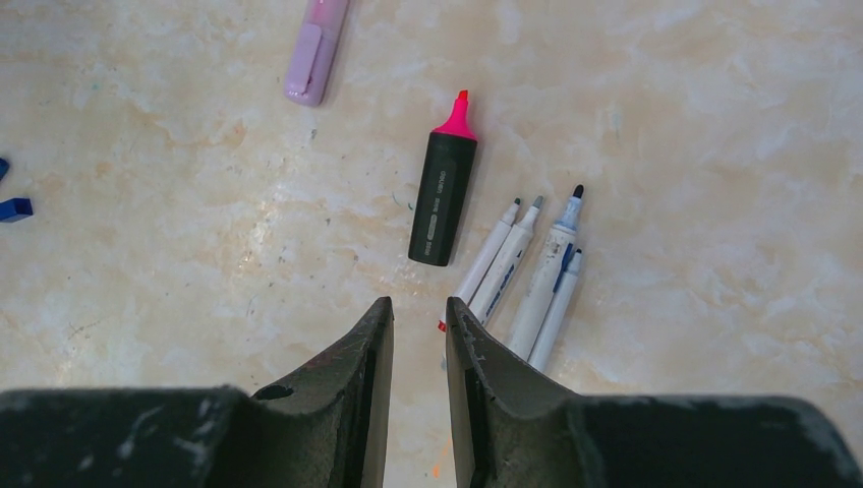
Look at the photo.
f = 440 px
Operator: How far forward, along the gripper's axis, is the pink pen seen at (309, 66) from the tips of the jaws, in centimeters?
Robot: Approx. 16.9 cm.
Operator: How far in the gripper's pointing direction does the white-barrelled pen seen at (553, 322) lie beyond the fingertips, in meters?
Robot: 0.042 m more.
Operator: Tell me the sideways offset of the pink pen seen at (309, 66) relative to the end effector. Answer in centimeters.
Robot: Just about 6.8 cm to the left.
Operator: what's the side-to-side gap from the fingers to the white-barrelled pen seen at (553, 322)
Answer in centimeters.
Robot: About 7.0 cm to the right, I think.
